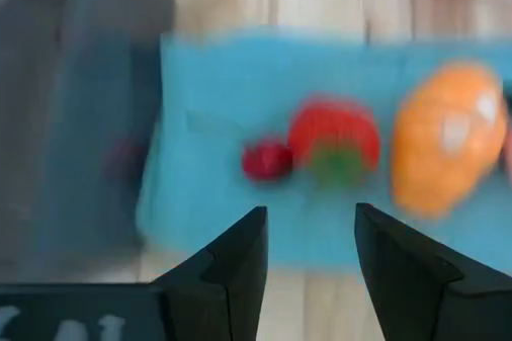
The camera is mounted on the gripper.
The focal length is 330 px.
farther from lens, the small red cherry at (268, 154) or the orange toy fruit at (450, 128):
the small red cherry
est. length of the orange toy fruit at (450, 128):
6.7 centimeters
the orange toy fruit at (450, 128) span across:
4.4 centimeters
